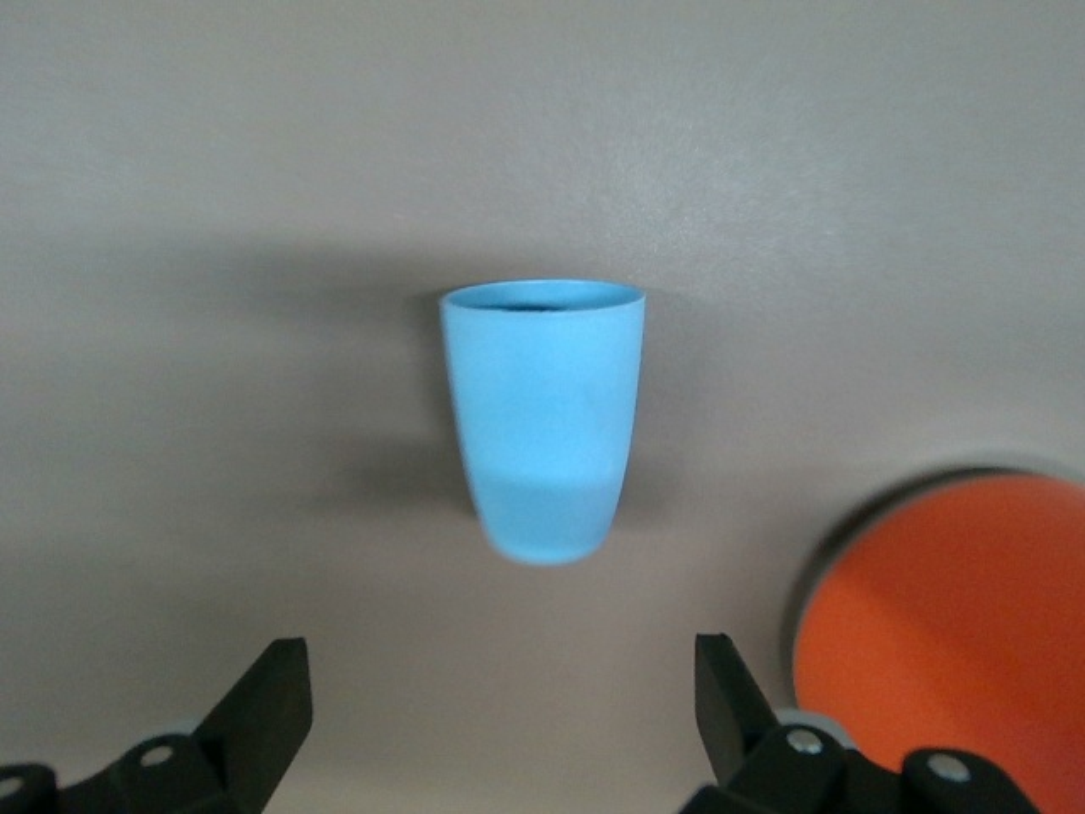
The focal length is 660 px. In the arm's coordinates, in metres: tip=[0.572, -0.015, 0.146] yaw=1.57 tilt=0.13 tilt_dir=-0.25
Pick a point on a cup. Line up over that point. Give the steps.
Cup: pixel (543, 416)
Going straight down, the gripper lands at: (525, 498)
Offset right in the picture ≈ 0.008 m
Offset up in the picture ≈ 0.035 m
Picture right, in the arm's axes = (cos(yaw), sin(yaw)) = (cos(1.57), sin(1.57)) = (0.001, 1.000)
Picture up, in the arm's axes = (-sin(yaw), cos(yaw)) = (-1.000, 0.001)
Move = offset right * picture right + offset up * picture up = 0.008 * (0.001, 1.000) + 0.035 * (-1.000, 0.001) = (-0.035, 0.008) m
Target = tip + move = (0.572, -0.015) + (-0.035, 0.008) = (0.537, -0.007) m
Distance to move = sqrt((-0.035)^2 + 0.008^2) = 0.036 m
Lined up to begin with (within 0.02 m)? 0.036 >= 0.02, so no
